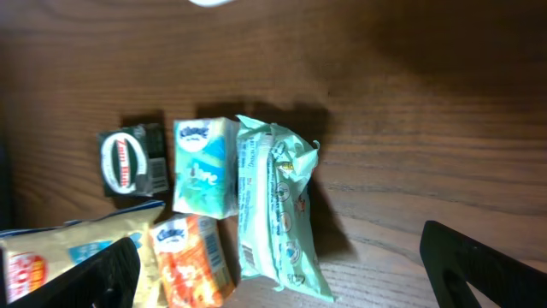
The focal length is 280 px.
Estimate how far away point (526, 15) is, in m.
0.15
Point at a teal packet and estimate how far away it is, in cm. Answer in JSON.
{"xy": [278, 158], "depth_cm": 17.1}
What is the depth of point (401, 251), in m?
0.18
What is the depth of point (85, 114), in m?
0.31
